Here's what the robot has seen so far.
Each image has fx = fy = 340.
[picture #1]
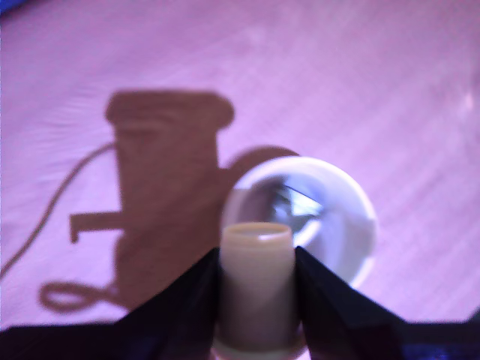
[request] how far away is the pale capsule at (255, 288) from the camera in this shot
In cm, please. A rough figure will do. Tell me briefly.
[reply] Maybe 10 centimeters.
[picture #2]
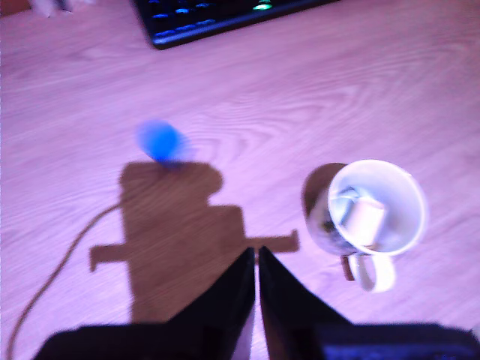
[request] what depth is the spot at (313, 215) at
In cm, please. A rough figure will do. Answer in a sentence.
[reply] That's 33 centimeters.
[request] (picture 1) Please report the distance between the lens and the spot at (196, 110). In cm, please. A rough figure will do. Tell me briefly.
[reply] About 27 centimeters from the camera.
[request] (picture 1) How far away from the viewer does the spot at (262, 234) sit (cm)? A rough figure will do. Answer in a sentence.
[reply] I'd estimate 11 centimeters.
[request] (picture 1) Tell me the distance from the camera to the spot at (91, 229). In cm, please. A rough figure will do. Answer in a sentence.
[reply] It's roughly 25 centimeters from the lens.
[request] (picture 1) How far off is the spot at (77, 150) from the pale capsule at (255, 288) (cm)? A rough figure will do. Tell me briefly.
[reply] About 20 centimeters apart.
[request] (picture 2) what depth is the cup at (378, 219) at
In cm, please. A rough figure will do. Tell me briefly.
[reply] 32 centimeters.
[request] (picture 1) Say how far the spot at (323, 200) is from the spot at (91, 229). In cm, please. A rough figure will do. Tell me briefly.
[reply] ~17 centimeters
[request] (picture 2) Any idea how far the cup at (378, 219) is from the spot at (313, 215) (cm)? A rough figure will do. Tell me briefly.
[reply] Straight line: 6 centimeters.
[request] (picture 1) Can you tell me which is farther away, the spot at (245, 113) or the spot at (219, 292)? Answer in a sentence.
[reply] I'd go with the spot at (245, 113).
